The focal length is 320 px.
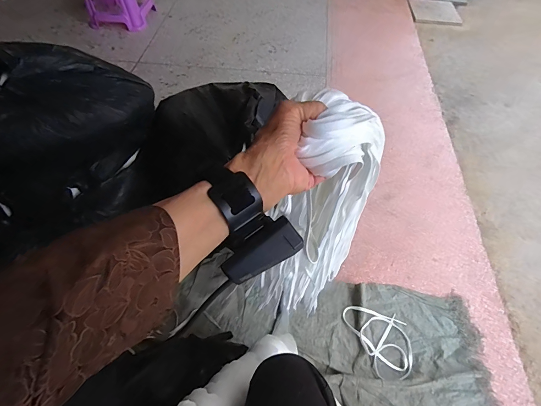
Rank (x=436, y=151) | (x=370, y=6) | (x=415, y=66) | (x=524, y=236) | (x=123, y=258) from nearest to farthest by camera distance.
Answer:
(x=123, y=258) < (x=524, y=236) < (x=436, y=151) < (x=415, y=66) < (x=370, y=6)

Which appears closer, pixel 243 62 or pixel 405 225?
pixel 405 225

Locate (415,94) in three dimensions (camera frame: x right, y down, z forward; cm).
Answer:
(72.5, -54.0, 157.8)

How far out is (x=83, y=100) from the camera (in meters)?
0.800

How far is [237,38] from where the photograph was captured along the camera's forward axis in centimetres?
241.6

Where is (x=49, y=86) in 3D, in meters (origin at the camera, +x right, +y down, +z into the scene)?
(-0.547, -0.290, 0.809)

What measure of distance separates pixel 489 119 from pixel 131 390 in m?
1.766

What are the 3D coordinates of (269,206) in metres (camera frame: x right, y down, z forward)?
(0.000, 0.003, 0.296)

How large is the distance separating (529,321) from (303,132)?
1.064 meters

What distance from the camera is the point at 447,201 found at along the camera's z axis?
1.159 m

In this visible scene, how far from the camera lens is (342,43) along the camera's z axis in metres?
1.934

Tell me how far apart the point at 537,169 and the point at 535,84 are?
0.708 meters

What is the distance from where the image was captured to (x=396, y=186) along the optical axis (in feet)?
4.018

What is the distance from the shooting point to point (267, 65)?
2.034 meters

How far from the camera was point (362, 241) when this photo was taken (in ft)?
3.532

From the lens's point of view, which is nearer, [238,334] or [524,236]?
[238,334]

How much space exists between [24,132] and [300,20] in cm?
212.3

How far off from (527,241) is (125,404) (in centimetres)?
127.8

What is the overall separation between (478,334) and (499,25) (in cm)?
229.2

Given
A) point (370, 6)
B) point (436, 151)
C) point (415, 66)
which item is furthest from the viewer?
point (370, 6)

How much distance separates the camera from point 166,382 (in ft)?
2.194

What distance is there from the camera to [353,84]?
1.655 metres
